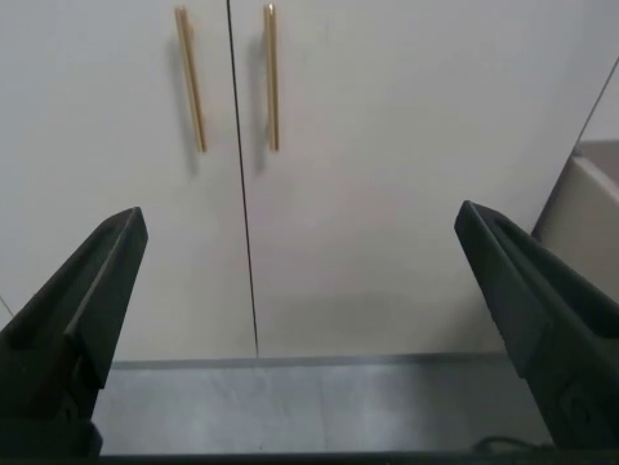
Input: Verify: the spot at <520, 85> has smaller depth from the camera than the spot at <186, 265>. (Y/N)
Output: Y
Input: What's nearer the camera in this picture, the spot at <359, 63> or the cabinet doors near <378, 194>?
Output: spot at <359, 63>
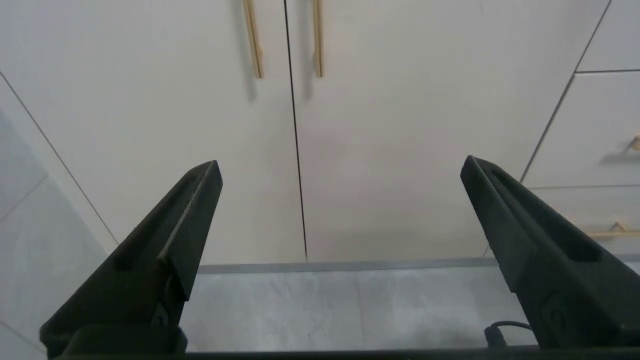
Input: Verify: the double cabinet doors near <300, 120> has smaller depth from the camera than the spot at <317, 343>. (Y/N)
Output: Y
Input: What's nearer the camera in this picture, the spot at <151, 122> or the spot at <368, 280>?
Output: spot at <151, 122>
